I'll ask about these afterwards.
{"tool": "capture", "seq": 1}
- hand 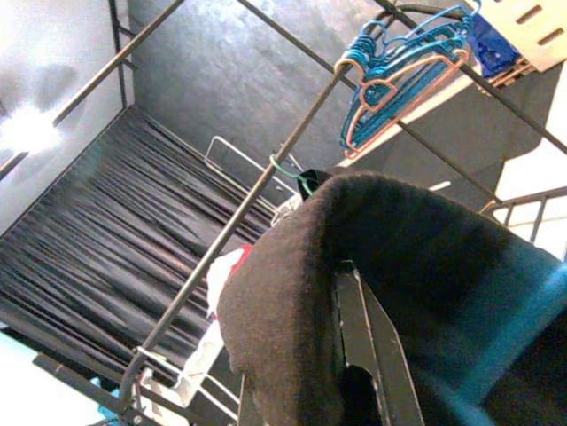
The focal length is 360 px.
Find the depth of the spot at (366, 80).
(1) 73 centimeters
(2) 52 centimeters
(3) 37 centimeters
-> (1) 73 centimeters
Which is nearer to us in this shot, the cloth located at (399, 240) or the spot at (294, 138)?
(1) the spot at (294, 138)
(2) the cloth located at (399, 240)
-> (2) the cloth located at (399, 240)
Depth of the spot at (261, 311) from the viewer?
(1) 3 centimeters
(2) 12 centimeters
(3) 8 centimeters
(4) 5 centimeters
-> (3) 8 centimeters
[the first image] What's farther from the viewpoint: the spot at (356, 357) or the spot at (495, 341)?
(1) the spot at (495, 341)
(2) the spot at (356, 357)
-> (1) the spot at (495, 341)
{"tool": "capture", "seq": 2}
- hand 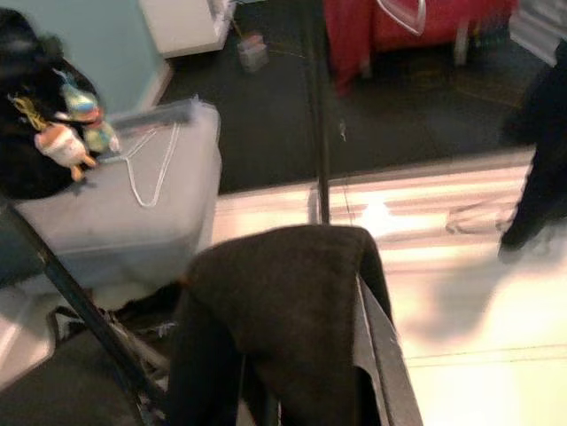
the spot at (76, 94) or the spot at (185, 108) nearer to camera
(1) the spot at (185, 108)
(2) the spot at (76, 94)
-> (2) the spot at (76, 94)
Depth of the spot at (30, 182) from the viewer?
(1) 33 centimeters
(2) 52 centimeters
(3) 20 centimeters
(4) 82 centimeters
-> (4) 82 centimeters
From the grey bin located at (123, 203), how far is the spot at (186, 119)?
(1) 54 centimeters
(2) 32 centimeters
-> (2) 32 centimeters
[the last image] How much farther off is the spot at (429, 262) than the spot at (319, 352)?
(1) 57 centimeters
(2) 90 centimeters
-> (2) 90 centimeters
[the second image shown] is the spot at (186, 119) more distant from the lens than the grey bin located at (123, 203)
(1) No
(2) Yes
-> (2) Yes
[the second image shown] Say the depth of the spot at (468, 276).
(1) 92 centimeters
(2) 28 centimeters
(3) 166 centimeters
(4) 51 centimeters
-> (1) 92 centimeters
